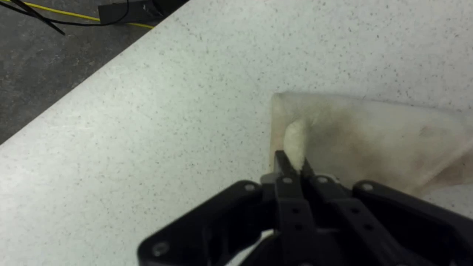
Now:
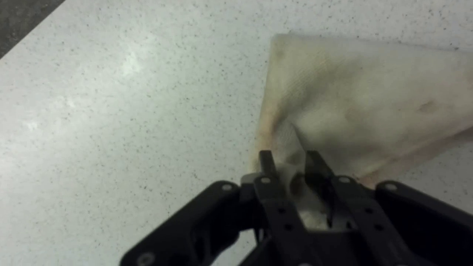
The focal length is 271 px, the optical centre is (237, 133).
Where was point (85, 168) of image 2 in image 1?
[94, 230]
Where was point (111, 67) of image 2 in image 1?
[123, 137]
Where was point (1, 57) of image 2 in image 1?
[20, 129]
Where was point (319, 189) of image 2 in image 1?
on the gripper
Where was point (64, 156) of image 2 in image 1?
[74, 219]
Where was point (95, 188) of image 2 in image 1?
[102, 249]
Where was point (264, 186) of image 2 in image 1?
on the gripper
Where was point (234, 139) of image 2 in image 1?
hidden
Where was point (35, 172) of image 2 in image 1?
[44, 235]
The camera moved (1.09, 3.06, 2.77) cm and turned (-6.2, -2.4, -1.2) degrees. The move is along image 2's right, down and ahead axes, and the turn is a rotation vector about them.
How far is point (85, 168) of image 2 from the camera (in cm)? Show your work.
In image 1: (94, 230)
Lens distortion: small
Corrected for the turn = (94, 230) rotated by (6.2, 2.4, 1.2) degrees = (111, 194)
Disparity in x = 111 − 85 = 26 px
Pixels from centre = 111 − 237 = -126 px
Depth = (focal length × move right − pixels from centre × move ahead) / disparity = (271 × 1.09 − (-126) × 2.77) / 26 = (295.39 − (-349.02)) / 26 = 644.41 / 26 = 24.8 cm
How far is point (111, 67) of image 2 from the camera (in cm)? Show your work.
In image 1: (123, 137)
Lens distortion: small
Corrected for the turn = (123, 137) rotated by (6.2, 2.4, 1.2) degrees = (136, 106)
Disparity in y = 106 − 67 = 39 px
Pixels from centre = 106 − 133 = -27 px
Depth = (focal length × move down − pixels from centre × move ahead) / disparity = (271 × 3.06 − (-27) × 2.77) / 39 = (829.26 − (-74.79)) / 39 = 904.05 / 39 = 23.2 cm
